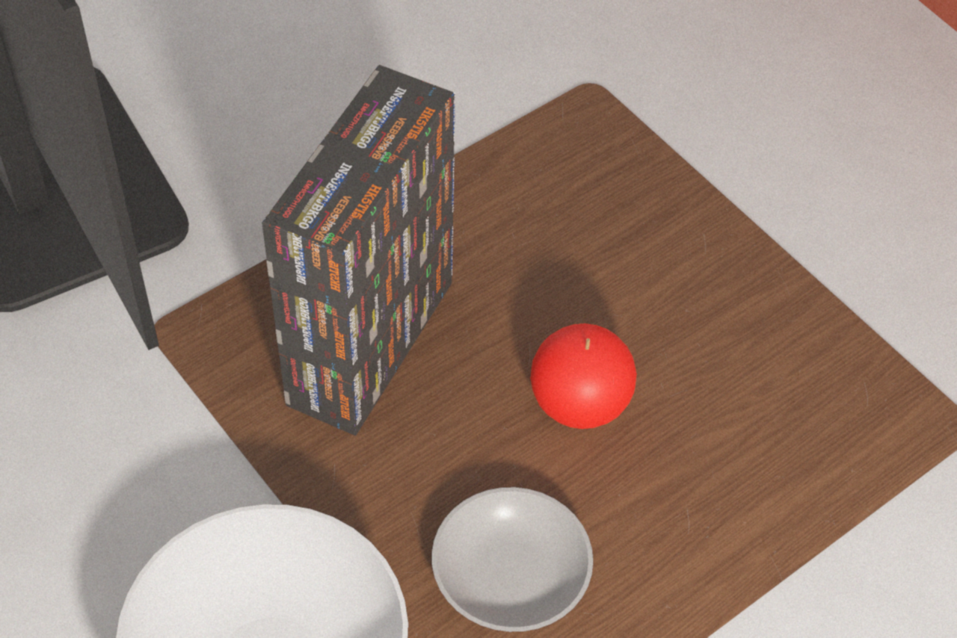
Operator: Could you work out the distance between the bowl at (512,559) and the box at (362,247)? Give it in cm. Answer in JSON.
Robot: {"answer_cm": 24.3}
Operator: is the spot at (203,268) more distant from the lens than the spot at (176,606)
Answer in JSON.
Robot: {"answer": true}
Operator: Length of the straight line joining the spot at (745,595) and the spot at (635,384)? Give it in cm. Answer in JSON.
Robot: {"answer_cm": 16.5}
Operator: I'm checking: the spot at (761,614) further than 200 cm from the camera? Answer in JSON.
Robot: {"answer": false}
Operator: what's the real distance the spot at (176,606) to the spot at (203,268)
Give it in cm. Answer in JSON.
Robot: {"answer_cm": 29.8}
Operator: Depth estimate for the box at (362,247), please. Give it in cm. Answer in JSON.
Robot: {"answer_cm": 102.1}
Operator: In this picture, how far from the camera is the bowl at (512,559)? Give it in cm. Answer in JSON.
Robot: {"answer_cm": 110.1}
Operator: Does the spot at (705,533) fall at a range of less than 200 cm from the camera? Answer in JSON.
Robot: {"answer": true}
